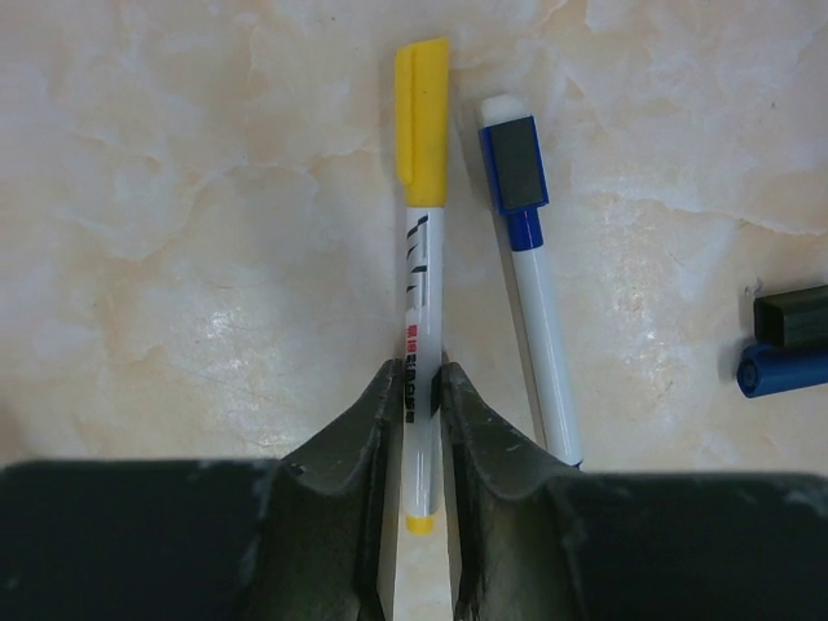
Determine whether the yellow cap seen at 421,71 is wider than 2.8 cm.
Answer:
No.
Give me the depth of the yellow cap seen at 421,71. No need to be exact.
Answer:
Around 5 in.
